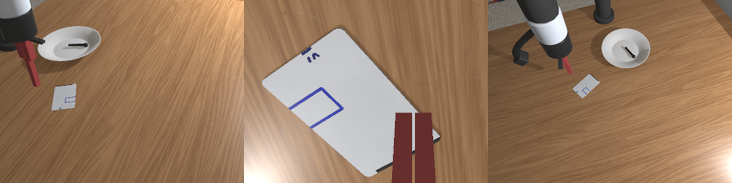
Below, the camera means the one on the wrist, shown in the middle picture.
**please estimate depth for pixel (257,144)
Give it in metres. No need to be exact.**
0.22

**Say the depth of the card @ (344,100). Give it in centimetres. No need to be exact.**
20

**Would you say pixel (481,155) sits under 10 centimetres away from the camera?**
nope

